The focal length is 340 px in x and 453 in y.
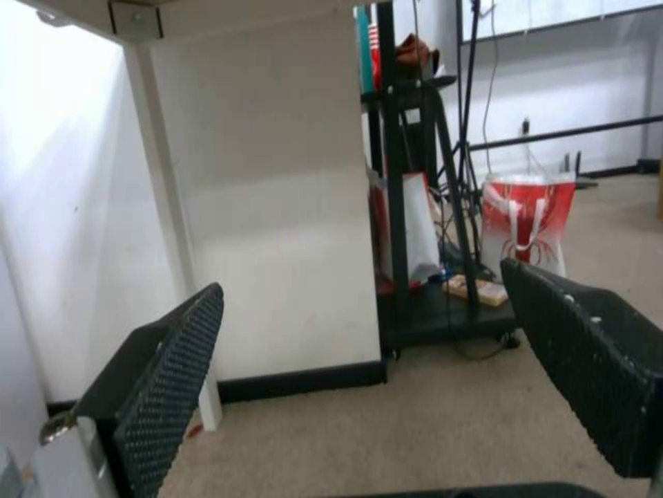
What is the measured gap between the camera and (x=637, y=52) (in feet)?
8.819

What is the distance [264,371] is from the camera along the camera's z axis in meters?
0.912

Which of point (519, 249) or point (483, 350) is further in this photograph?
point (519, 249)

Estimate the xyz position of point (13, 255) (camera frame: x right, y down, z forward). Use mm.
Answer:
(-815, -6, 839)

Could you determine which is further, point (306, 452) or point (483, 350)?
point (483, 350)

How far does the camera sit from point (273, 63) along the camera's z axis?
2.470ft

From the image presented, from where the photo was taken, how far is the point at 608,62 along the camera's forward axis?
2.711 meters

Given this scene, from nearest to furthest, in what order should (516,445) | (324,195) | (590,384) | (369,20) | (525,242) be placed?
(590,384) → (516,445) → (324,195) → (369,20) → (525,242)

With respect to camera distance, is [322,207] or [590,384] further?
[322,207]

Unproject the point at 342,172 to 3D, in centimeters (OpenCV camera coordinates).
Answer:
(2.2, -15.2, 80.5)

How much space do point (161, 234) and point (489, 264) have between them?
3.791 feet

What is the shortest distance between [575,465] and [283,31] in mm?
876

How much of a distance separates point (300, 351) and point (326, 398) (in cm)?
11.3

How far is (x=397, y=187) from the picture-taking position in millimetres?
932

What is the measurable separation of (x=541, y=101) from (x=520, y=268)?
10.822 ft

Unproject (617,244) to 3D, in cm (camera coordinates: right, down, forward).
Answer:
(129.5, -4.9, 153.0)

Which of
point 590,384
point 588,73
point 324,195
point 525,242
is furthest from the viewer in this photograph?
point 588,73

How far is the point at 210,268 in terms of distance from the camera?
851 millimetres

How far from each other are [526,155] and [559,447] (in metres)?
2.627

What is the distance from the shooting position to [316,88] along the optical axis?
76.6 cm

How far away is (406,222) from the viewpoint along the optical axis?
1043 millimetres

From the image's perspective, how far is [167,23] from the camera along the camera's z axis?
62.6 cm

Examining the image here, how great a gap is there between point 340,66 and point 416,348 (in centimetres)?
64.4
